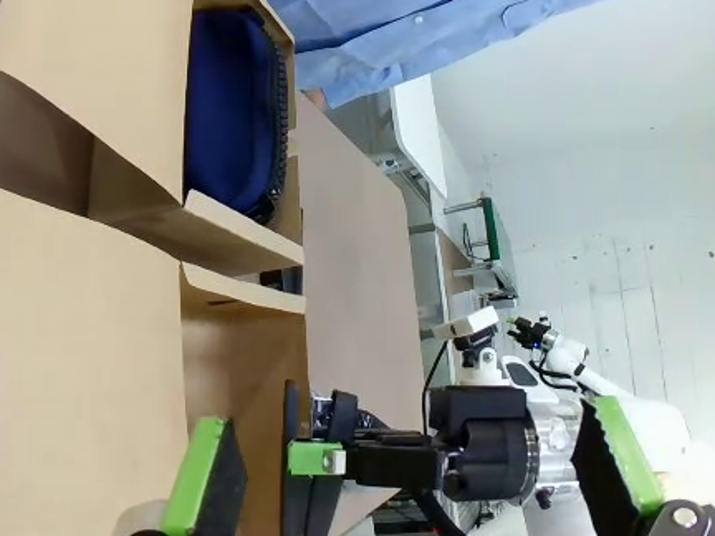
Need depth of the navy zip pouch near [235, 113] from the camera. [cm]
Looks like 50.4 cm.
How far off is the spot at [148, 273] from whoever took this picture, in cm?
Looks like 30.9 cm.
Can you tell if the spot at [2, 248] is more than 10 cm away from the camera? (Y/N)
Y
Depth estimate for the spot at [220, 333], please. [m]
Depth: 0.530 m.
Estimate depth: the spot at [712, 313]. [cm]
That's 308.6 cm.
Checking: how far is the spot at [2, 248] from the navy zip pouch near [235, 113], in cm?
That's roughly 33.3 cm.
